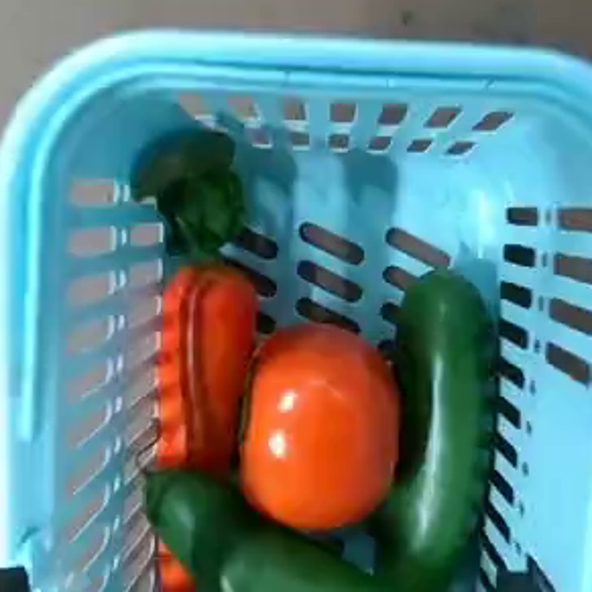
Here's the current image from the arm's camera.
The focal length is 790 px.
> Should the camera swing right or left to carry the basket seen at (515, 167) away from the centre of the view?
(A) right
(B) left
(B)
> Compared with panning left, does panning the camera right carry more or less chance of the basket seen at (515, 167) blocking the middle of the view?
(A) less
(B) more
(B)
